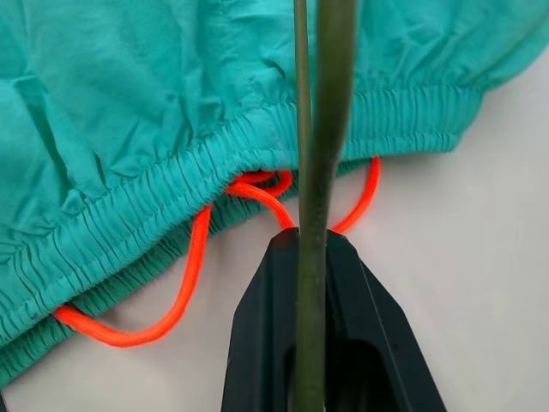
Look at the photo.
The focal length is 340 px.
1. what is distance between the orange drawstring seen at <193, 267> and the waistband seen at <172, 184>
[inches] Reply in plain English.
The distance of the orange drawstring seen at <193, 267> from the waistband seen at <172, 184> is about 1.0 inches.
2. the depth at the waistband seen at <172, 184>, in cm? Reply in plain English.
The estimated depth of the waistband seen at <172, 184> from the camera is 9.1 centimetres.
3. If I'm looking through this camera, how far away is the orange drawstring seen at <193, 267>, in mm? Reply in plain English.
From where the picture was taken, the orange drawstring seen at <193, 267> is about 96 millimetres away.
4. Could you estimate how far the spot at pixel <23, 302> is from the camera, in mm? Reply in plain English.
Along the camera's viewing axis, the spot at pixel <23, 302> is 92 millimetres out.
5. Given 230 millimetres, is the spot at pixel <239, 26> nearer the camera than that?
yes
